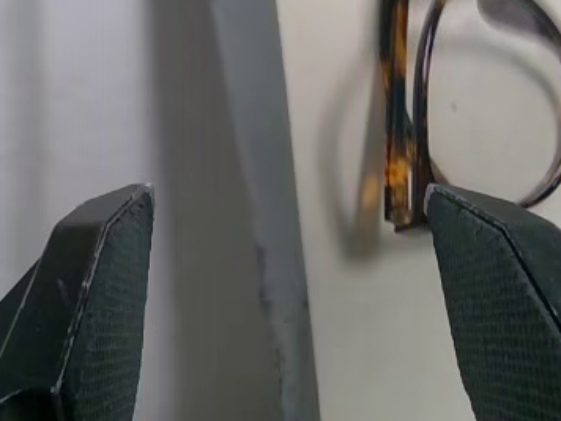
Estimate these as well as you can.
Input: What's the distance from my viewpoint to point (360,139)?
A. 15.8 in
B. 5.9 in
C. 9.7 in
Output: B. 5.9 in
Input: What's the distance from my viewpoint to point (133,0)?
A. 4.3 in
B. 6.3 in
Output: B. 6.3 in
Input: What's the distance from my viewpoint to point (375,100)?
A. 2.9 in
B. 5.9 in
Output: B. 5.9 in
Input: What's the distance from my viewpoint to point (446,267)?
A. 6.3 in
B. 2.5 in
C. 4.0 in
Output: C. 4.0 in
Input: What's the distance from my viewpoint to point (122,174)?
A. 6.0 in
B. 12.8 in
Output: A. 6.0 in
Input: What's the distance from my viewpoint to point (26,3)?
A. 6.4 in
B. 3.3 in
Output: A. 6.4 in
